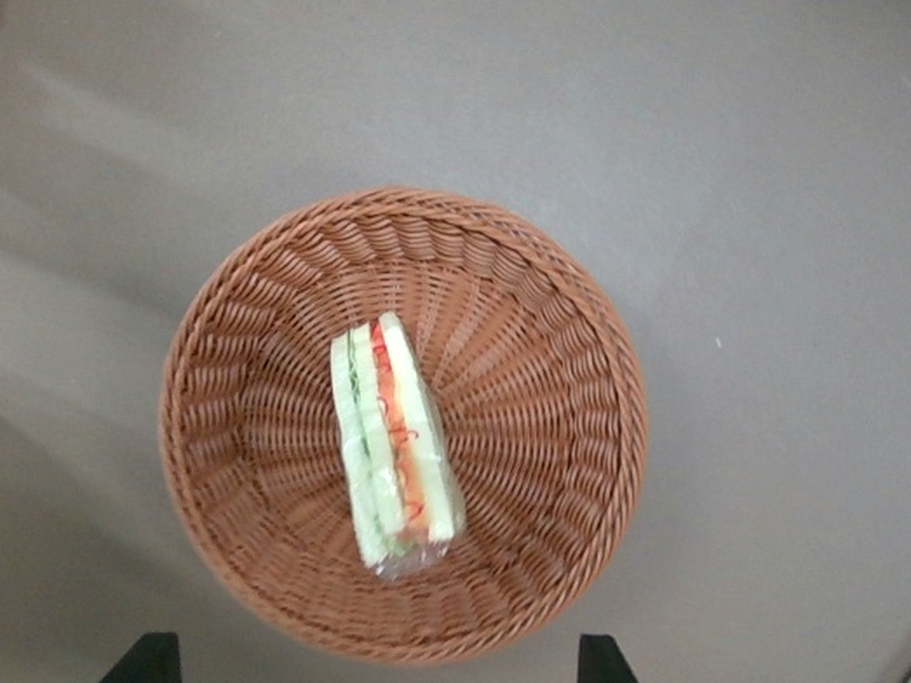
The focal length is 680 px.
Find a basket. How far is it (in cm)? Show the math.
Location: (570, 523)
Edge pixels: (161, 426), (647, 426)
Size in pixels = 647 - 161 = 486 px
Actual size ≈ 29.0 cm
Distance from the camera = focal length × actual size / size in pixels = 680 × 29.0 / 486 = 40.6 cm
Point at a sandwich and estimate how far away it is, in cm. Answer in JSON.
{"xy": [392, 445], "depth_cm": 36.5}
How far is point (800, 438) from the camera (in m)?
0.446
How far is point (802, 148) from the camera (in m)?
0.406
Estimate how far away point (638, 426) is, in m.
0.392
